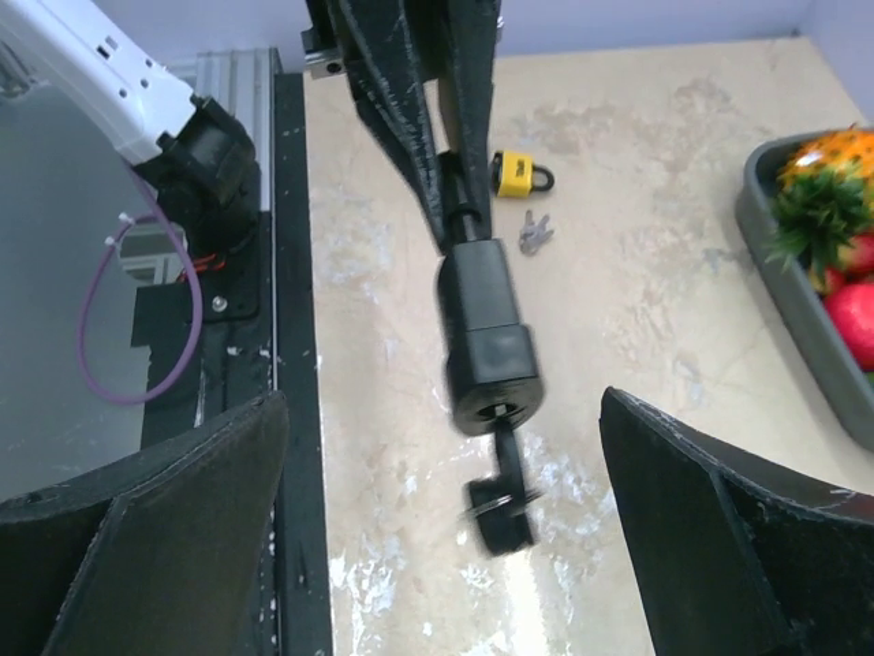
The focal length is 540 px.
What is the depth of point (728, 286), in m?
0.552
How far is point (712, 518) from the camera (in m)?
0.085
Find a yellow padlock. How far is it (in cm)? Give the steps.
Location: (516, 176)
Edges: (523, 153), (523, 197)
Apparent size = 197 − 153 = 44 px
Real size ≈ 4.9 cm
Distance = focal length × real size / apparent size = 540 × 4.9 / 44 = 60.1 cm
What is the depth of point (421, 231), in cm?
57.0
